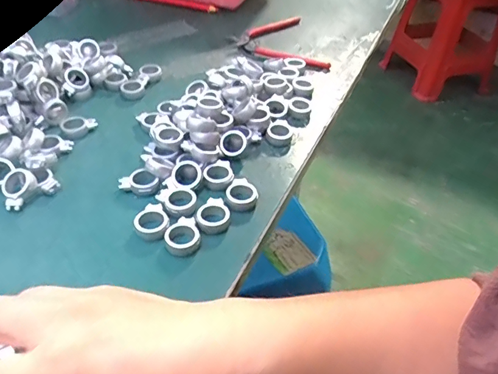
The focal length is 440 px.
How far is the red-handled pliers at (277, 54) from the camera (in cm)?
58.9
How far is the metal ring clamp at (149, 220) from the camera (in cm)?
34.3
